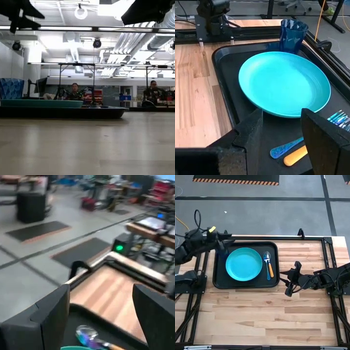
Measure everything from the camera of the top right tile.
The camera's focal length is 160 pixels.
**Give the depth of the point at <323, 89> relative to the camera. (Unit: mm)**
427

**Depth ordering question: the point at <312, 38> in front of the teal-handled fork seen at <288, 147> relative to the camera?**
No.

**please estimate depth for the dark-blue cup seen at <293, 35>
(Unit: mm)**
490

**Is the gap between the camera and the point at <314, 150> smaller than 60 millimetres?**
No.

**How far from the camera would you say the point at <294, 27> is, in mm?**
513

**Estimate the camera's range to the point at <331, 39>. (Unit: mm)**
2573

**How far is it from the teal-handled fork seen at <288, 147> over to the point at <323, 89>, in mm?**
193

